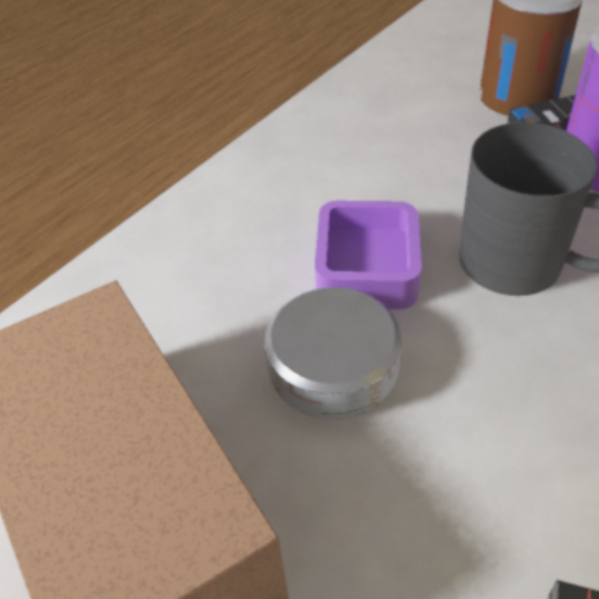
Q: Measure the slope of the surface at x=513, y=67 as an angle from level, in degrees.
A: 90
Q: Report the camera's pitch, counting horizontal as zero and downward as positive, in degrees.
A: 48
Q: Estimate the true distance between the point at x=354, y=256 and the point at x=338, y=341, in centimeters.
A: 11
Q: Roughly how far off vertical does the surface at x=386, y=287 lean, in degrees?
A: 1
